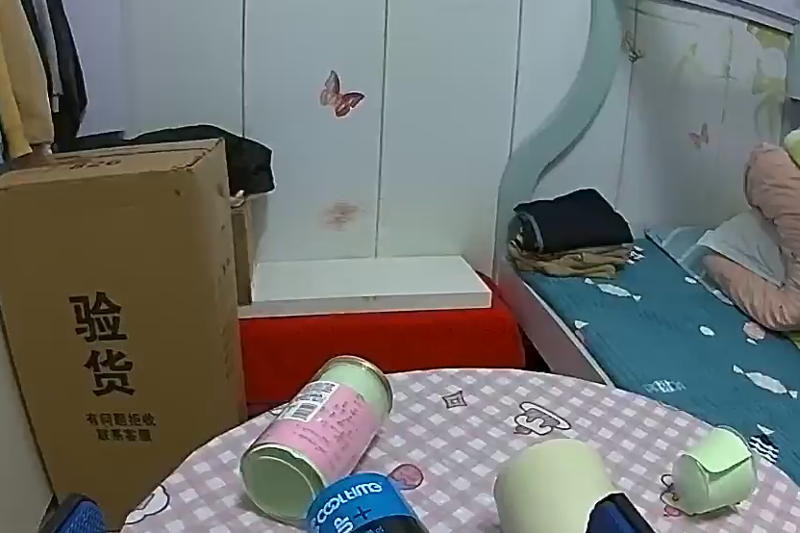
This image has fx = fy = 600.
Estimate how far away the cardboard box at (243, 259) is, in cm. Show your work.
Physical size: about 28.2 cm
Endpoints: (240, 194), (246, 304)
Size in the image = sqrt((246 - 240)^2 + (304 - 194)^2) = 110 px
Distance from the camera = focal length * physical size / size in the image = 600 * 28.2 / 110 = 153.8 cm
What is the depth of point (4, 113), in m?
1.02
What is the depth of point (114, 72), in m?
1.44
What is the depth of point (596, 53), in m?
1.55
